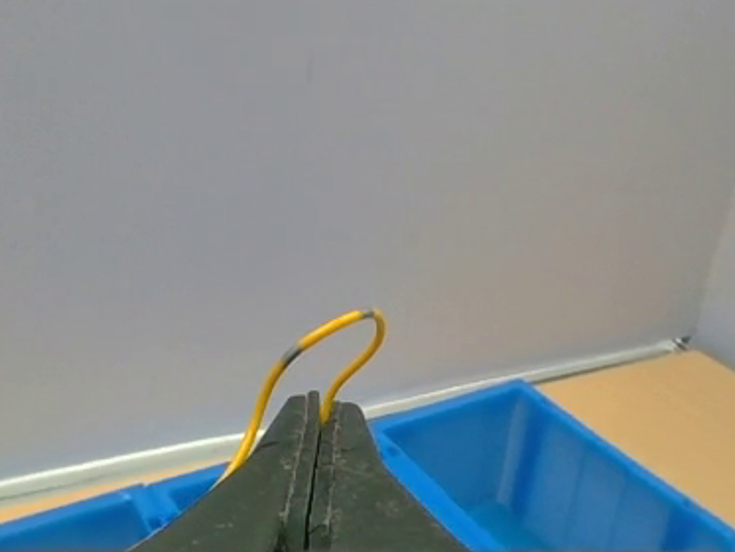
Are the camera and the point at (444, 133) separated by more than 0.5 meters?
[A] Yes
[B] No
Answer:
[A] Yes
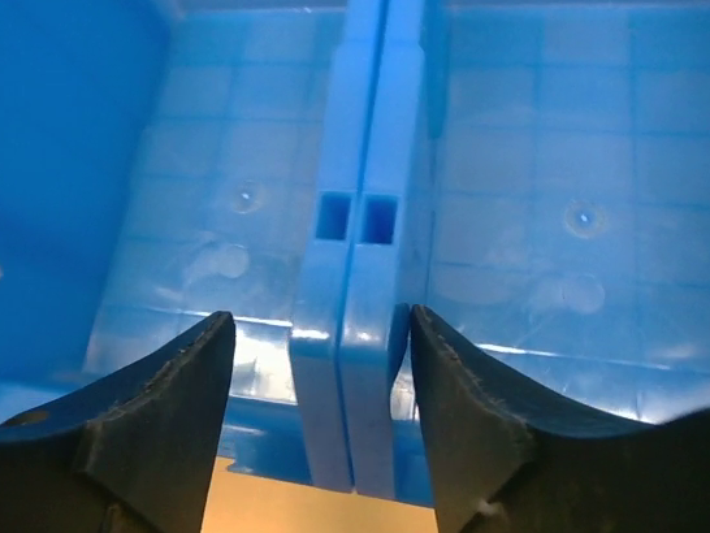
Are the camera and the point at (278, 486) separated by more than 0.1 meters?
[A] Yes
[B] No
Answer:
[A] Yes
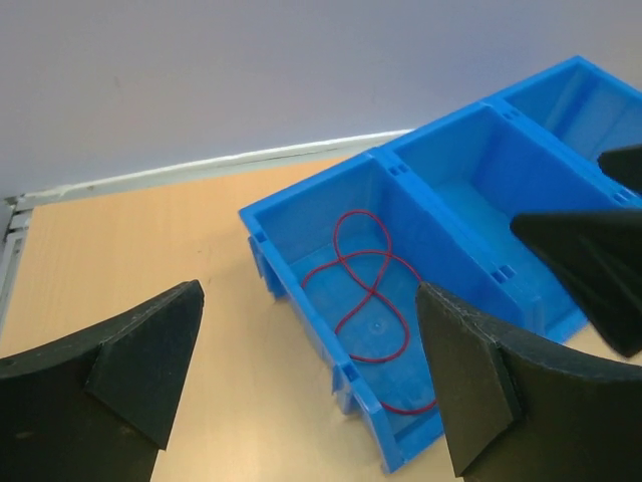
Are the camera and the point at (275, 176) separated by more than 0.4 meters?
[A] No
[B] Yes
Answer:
[B] Yes
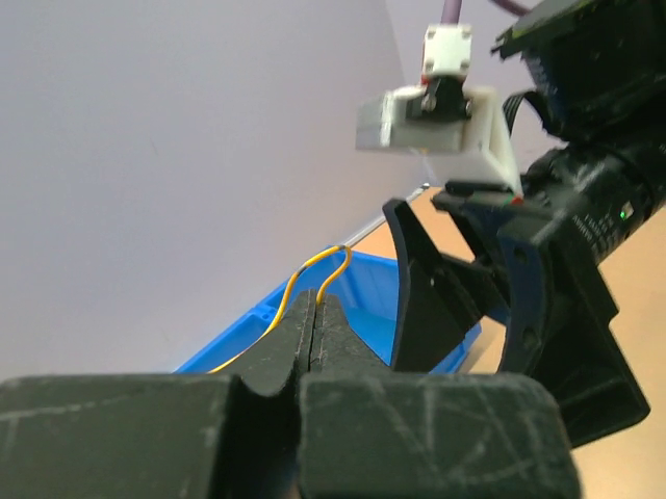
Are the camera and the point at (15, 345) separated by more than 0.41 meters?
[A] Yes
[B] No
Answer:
[A] Yes
